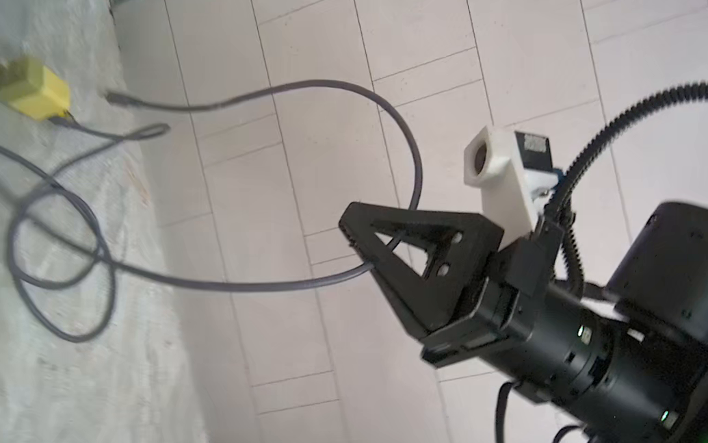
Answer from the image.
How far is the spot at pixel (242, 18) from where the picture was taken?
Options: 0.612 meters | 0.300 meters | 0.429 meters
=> 0.612 meters
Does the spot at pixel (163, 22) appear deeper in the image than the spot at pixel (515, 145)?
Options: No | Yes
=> Yes
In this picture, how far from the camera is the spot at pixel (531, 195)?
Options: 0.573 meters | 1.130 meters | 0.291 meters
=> 0.291 meters
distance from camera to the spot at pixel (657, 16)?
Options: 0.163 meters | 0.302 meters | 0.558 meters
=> 0.558 meters
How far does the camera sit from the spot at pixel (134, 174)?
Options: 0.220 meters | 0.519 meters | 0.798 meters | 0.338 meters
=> 0.519 meters
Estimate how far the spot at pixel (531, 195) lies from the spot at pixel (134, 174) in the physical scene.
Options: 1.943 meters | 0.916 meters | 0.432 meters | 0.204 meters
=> 0.432 meters
